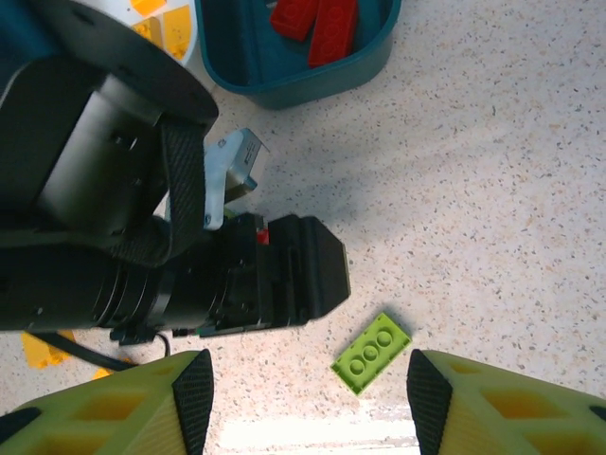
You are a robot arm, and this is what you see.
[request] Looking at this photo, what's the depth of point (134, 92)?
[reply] Approximately 3.9 in
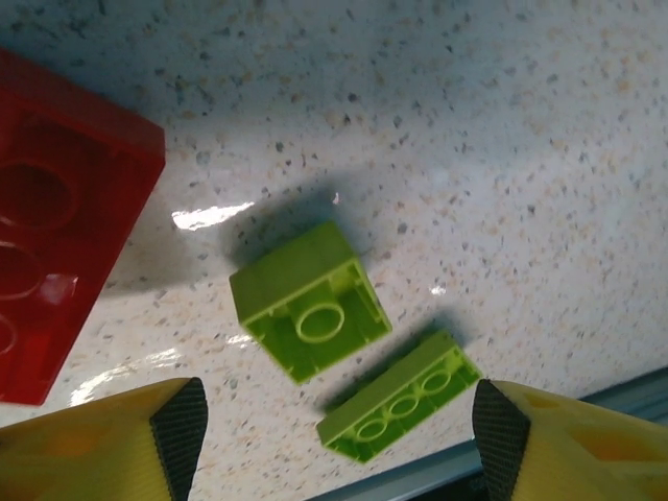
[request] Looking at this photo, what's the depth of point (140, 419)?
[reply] Approximately 2.7 in
